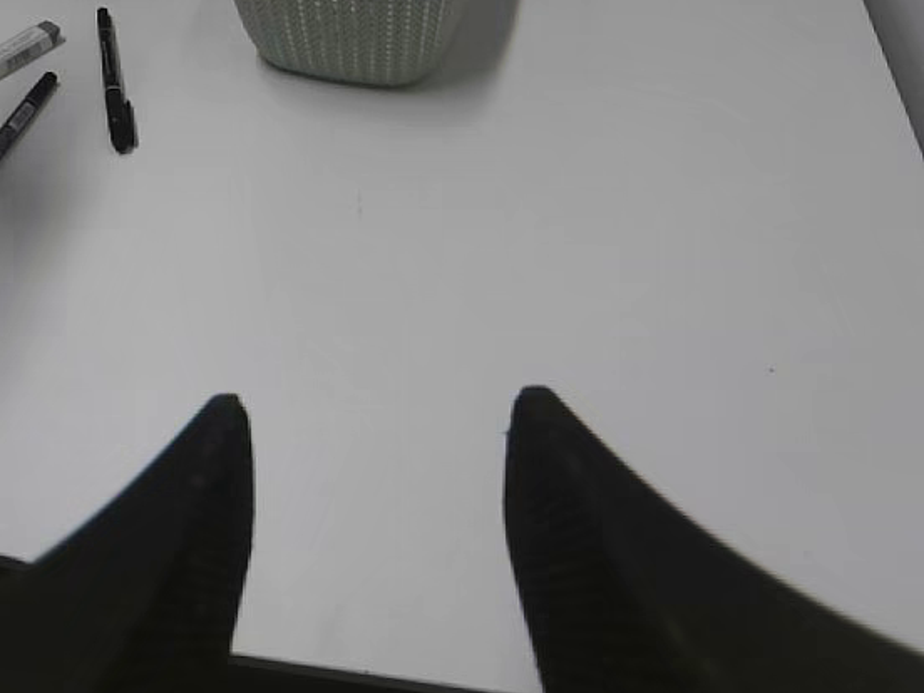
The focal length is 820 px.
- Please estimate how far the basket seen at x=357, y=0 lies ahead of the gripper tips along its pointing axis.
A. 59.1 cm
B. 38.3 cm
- B
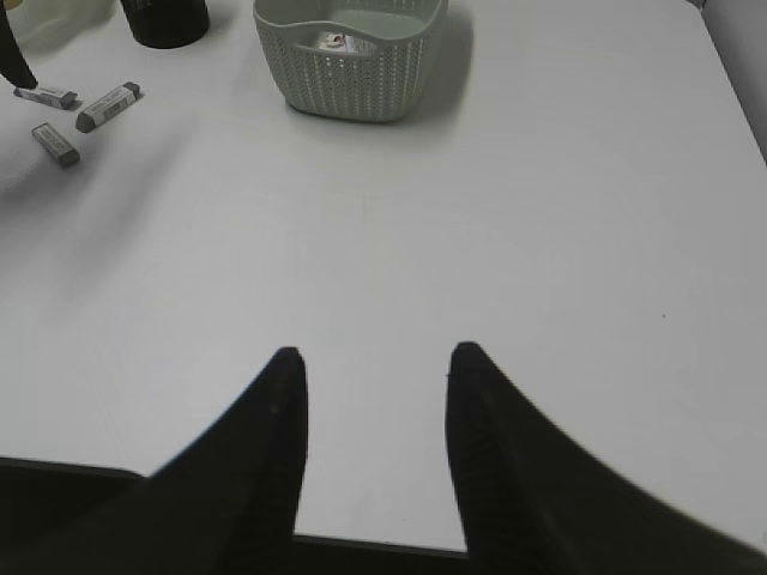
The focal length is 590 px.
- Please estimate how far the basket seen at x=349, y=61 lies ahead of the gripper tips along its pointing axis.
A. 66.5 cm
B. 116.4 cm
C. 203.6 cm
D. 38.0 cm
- D
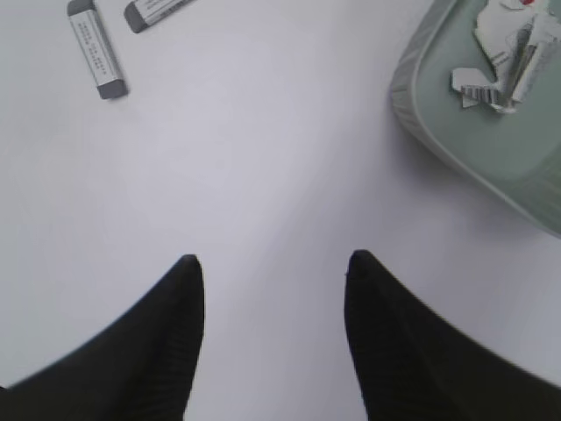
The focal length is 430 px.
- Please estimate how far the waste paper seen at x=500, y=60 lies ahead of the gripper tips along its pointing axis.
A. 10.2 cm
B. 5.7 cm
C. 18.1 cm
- C
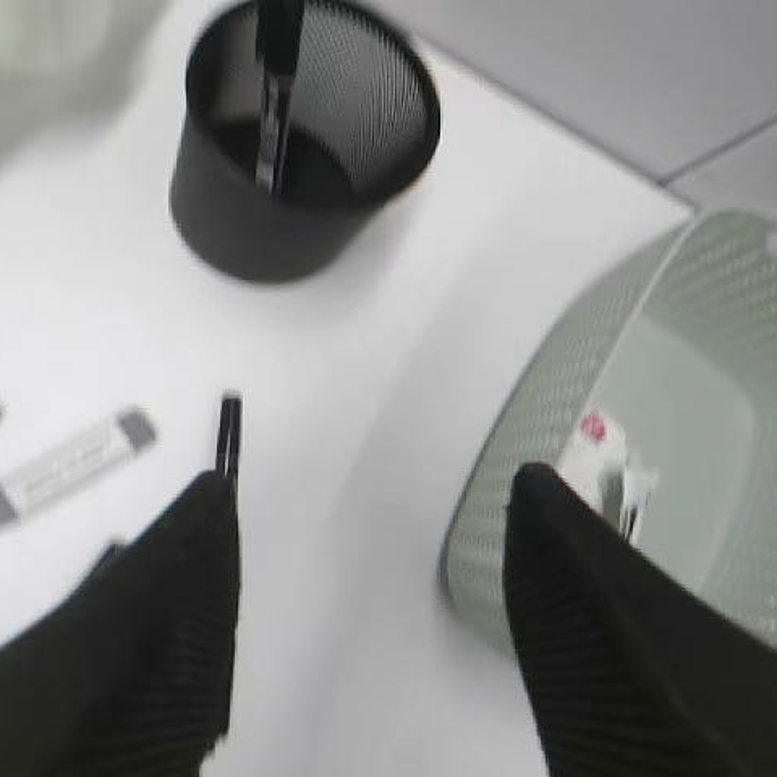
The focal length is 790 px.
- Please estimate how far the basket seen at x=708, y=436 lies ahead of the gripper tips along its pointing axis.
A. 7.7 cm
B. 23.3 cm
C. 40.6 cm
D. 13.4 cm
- B
